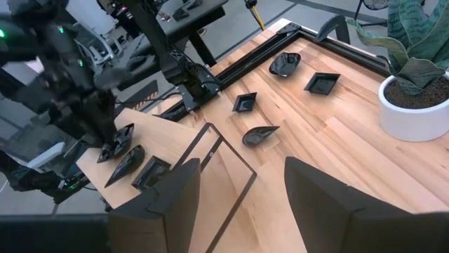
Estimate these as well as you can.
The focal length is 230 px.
Input: is the potted plant left of the jaws
Yes or no?
Output: No
Input: How far away along the pointing direction is the potted plant from the gripper fingertips?
Output: 23.3 centimeters
